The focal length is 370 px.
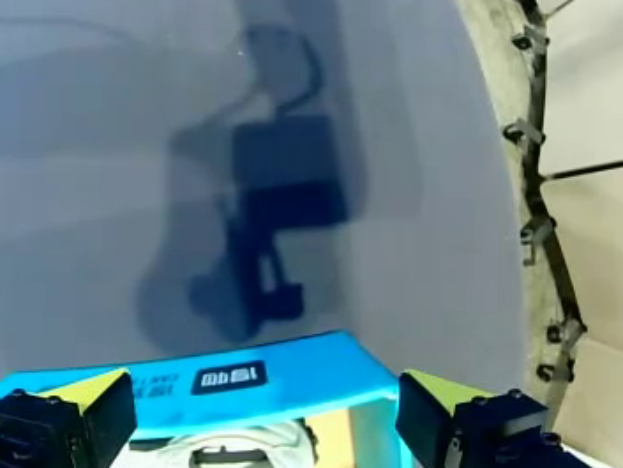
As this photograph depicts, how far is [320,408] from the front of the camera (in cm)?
20.7

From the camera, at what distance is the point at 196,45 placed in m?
0.33

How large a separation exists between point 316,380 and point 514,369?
11.94 inches

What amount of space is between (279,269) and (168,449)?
0.612ft

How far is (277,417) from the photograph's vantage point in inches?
7.94

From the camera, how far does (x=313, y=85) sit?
0.35m

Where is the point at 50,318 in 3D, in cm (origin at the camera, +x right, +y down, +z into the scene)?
(-25.8, 8.6, 29.9)

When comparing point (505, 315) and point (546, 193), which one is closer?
point (505, 315)

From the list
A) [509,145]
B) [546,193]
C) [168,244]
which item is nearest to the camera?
[168,244]

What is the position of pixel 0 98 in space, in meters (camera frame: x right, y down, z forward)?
(-0.340, -0.155, 0.288)

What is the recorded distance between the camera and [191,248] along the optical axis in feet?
1.08

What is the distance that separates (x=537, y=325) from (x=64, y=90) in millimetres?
1651

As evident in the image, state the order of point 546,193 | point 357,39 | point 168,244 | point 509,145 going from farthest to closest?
point 509,145, point 546,193, point 357,39, point 168,244

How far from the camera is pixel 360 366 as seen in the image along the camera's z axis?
257 millimetres

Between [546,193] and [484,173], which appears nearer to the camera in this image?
[484,173]

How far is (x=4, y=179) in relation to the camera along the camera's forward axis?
0.953ft

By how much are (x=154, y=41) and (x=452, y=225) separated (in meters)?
0.37

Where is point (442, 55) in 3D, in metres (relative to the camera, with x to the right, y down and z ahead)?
(0.157, -0.206, 0.383)

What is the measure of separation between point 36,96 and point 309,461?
0.44 m

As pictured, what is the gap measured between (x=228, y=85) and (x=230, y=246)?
157 mm

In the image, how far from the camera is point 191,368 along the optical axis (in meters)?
0.29

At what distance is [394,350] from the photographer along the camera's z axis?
1.195 ft
